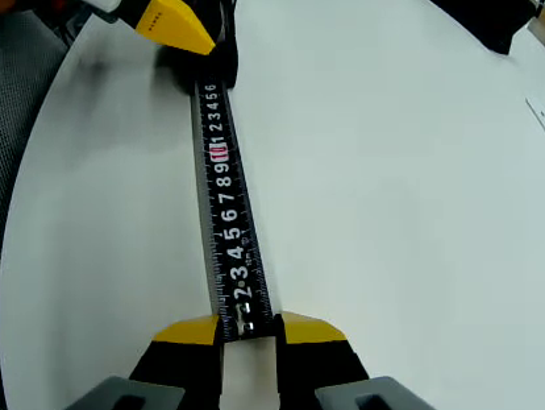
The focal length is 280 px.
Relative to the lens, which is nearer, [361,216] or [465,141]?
[361,216]

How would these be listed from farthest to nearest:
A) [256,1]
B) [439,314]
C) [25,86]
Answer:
[256,1] > [25,86] > [439,314]

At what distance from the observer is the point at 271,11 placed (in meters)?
0.261

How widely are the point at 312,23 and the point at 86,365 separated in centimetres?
35.1

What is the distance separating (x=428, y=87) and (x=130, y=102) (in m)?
0.266

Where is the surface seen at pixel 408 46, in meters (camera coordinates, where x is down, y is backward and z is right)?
(-0.174, -0.254, 0.161)

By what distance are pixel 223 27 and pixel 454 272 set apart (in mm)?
215

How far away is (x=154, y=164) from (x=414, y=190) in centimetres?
17.0

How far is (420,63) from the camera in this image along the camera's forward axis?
24.0 cm

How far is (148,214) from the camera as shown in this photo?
0.148 m

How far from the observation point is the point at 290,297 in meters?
0.136

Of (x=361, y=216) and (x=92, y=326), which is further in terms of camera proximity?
(x=361, y=216)

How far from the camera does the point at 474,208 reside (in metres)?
0.168

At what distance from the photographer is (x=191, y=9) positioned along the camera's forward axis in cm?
13.3

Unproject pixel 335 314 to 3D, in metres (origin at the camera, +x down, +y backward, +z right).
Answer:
(0.056, -0.134, 0.033)

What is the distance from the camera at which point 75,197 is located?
14.8 cm

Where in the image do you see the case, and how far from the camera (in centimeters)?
(209,25), 14.6 centimeters

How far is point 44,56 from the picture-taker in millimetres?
196
